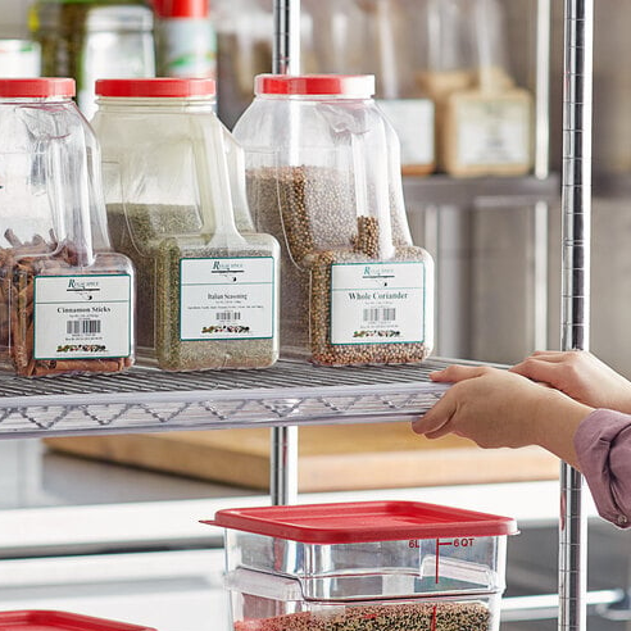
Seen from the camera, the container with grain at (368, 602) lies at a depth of 7.6 ft.
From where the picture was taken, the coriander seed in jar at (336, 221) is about 7.7 ft away.
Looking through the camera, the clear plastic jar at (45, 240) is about 7.4 ft away.
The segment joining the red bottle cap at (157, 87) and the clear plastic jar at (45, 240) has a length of 0.6 ft.
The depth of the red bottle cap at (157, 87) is 7.6 ft.
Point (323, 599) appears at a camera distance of 7.6 ft.
